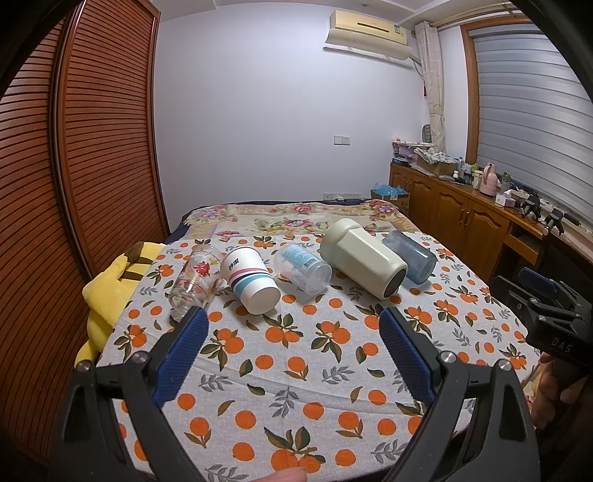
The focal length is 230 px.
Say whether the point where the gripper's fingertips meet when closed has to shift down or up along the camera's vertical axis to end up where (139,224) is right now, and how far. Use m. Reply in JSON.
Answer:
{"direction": "up", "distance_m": 0.143}

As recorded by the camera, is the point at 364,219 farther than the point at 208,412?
Yes

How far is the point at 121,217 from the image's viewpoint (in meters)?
0.757

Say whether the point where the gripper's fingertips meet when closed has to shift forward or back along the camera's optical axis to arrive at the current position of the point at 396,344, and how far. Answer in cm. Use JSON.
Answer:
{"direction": "back", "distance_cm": 4.0}

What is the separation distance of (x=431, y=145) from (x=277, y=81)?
163.6cm

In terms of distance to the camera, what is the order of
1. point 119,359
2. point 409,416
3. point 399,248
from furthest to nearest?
point 399,248, point 119,359, point 409,416

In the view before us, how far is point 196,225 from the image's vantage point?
1.172 metres

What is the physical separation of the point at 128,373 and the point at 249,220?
1.259 metres

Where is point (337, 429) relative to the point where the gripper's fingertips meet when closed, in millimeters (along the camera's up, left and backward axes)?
(-142, -42, -33)

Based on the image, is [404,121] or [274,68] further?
[404,121]

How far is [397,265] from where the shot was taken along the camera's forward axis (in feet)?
0.995

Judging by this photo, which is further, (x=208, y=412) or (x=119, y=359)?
(x=119, y=359)

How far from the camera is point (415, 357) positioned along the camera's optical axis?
72 mm

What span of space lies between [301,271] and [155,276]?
0.896 feet

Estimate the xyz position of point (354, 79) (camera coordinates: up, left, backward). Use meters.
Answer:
(1.670, -0.603, -1.776)

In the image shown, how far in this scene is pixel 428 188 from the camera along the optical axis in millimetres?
1668

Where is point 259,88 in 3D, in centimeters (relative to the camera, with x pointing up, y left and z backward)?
(146.7, 32.5, -172.7)

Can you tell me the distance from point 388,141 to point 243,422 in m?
2.596

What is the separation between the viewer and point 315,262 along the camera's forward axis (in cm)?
33.1

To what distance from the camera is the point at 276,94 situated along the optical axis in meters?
1.783

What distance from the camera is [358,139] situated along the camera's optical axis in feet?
6.893

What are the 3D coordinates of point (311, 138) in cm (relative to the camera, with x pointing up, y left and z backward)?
(105.3, -16.7, -204.1)

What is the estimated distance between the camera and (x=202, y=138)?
187.6 cm

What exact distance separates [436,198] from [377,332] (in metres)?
1.753

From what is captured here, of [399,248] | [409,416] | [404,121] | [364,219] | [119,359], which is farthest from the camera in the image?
[404,121]

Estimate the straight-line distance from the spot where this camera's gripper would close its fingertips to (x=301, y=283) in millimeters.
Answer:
203

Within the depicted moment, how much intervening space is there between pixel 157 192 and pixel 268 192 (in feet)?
4.158
